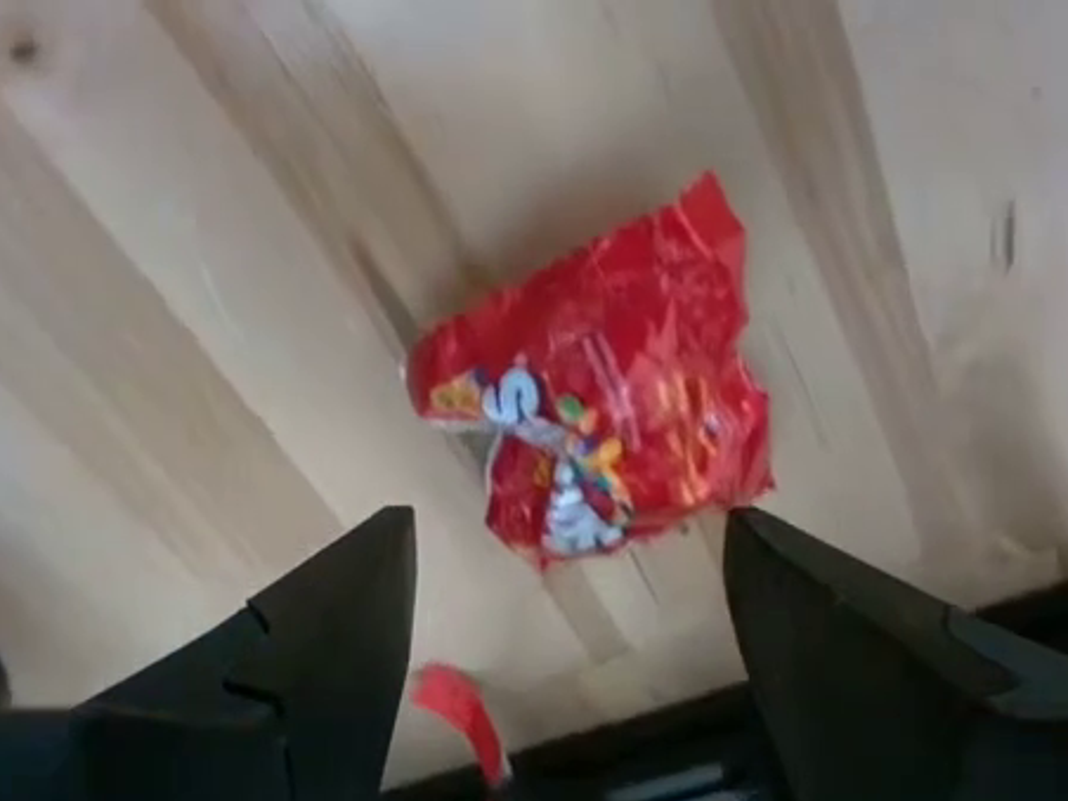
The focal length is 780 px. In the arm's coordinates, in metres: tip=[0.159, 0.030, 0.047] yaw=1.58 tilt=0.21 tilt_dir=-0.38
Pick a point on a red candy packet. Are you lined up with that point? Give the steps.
Red candy packet: at (591, 414)
Where the gripper would land: (593, 422)
Offset right in the picture ≈ -0.001 m
Offset up in the picture ≈ 0.002 m
Picture right, in the arm's axes = (cos(yaw), sin(yaw)) = (cos(1.58), sin(1.58)) = (-0.009, 1.000)
Picture up, in the arm's axes = (-sin(yaw), cos(yaw)) = (-1.000, -0.009)
Move = offset right · picture right + offset up · picture up = -0.001 · (-0.009, 1.000) + 0.002 · (-1.000, -0.009) = (-0.002, -0.001) m
Target = tip + move = (0.159, 0.030) + (-0.002, -0.001) = (0.157, 0.029) m
Distance to move = √((-0.002)² + (-0.001)²) = 0.002 m
Lined up (within 0.02 m)? 0.002 < 0.02, so yes
